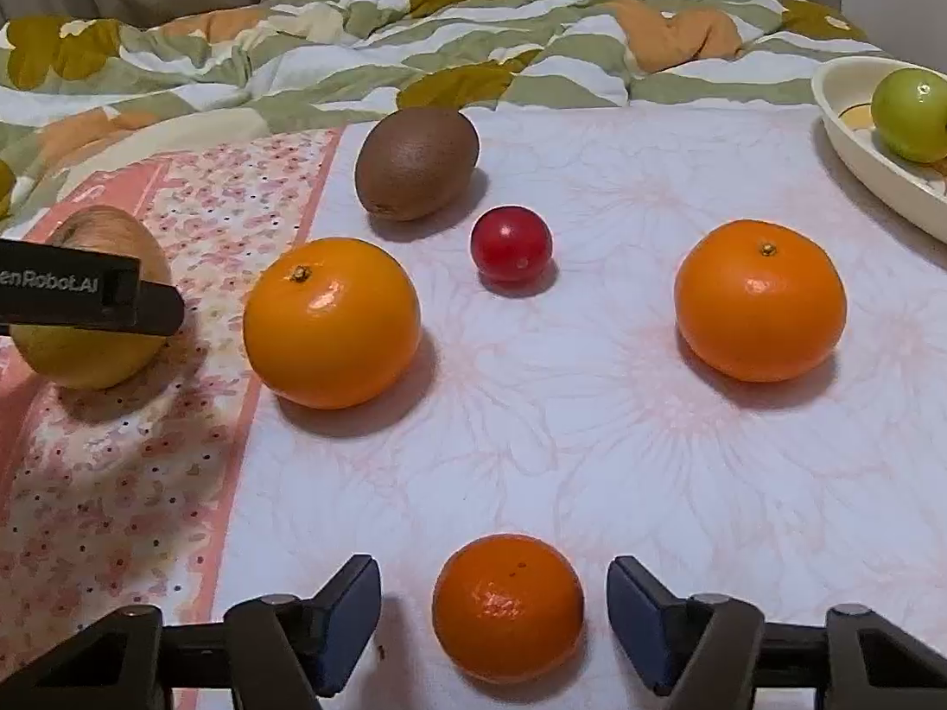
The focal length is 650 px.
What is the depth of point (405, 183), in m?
0.26
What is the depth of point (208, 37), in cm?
85.9
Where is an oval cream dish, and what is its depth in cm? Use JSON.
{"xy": [939, 218], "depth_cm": 22.6}
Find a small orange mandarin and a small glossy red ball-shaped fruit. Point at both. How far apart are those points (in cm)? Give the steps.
Small orange mandarin: at (509, 607), depth ≈ 14.1 cm
Small glossy red ball-shaped fruit: at (511, 244), depth ≈ 23.0 cm
Gap in the image plane ≈ 10.6 cm
Depth gap = 23.0 - 14.1 = 8.9 cm
Distance = √(gap in the image plane² + depth gap²) = √(10.6² + 8.9²) = 13.8 cm
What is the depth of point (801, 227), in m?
0.26
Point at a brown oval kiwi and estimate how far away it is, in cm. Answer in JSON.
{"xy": [418, 162], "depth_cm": 25.4}
